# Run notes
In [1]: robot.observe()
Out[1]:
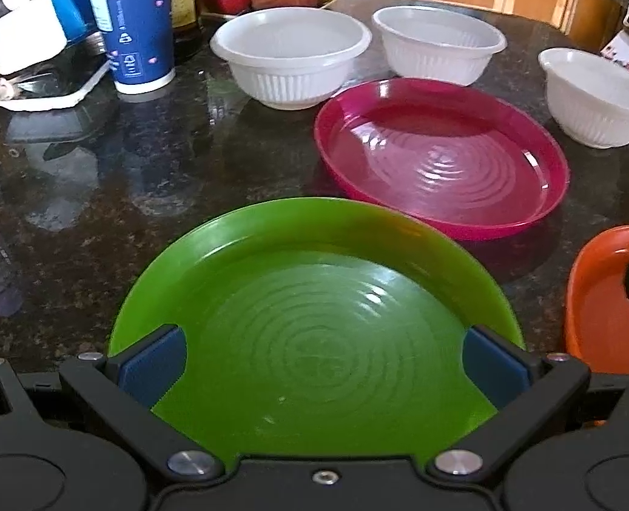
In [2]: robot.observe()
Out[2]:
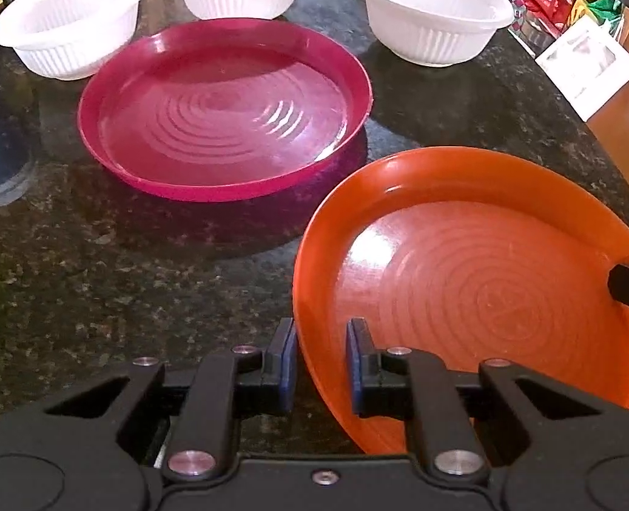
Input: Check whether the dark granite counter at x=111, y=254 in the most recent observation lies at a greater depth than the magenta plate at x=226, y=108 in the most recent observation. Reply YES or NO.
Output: NO
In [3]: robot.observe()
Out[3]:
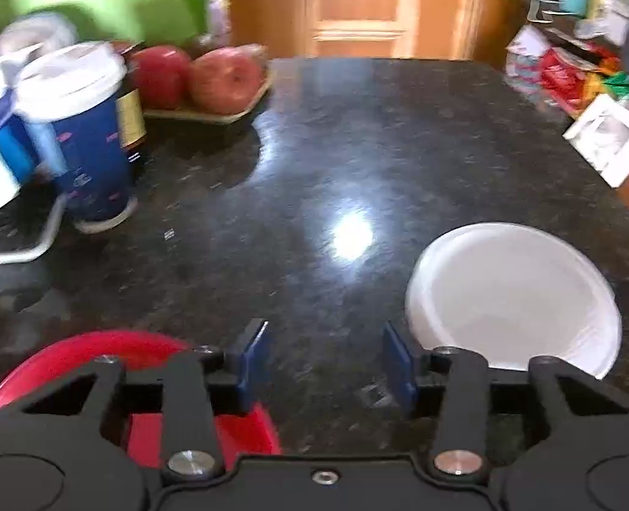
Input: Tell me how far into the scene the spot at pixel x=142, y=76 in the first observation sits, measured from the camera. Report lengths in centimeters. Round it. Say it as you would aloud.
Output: Thirty-seven centimetres
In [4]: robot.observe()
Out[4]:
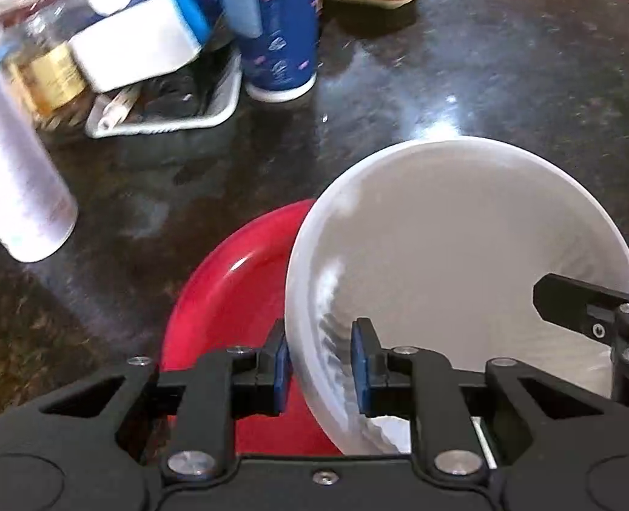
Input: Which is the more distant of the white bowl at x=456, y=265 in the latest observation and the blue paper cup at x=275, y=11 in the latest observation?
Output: The blue paper cup
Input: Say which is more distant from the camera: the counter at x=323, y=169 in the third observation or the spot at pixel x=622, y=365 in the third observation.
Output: The counter at x=323, y=169 in the third observation
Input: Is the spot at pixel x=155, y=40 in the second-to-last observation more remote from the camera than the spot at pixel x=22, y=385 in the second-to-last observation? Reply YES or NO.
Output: YES
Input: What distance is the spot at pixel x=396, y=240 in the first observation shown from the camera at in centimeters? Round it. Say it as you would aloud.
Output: Twenty-four centimetres
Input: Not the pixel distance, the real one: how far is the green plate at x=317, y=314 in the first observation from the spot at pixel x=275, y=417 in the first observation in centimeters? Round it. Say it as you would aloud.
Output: Six centimetres
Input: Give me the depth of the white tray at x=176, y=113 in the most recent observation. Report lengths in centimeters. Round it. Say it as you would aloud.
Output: Thirty-three centimetres
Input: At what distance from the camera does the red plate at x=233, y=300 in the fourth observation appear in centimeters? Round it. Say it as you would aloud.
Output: Twenty-five centimetres
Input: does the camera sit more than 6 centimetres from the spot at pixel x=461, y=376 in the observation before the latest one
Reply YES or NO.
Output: YES
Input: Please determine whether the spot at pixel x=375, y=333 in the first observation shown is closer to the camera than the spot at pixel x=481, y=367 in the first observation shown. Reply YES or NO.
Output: NO
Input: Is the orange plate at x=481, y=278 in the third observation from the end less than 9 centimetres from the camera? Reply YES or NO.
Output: NO
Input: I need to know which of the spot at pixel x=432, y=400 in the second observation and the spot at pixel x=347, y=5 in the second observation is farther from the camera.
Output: The spot at pixel x=347, y=5 in the second observation
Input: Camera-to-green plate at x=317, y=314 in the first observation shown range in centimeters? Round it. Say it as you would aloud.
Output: Twenty-two centimetres
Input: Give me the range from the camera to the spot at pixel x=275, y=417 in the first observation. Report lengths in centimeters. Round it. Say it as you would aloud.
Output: Nineteen centimetres
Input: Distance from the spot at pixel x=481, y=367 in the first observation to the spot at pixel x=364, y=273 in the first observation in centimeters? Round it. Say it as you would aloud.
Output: Twelve centimetres
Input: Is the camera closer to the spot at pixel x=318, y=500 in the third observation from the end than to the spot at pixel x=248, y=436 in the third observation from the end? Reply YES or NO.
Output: YES
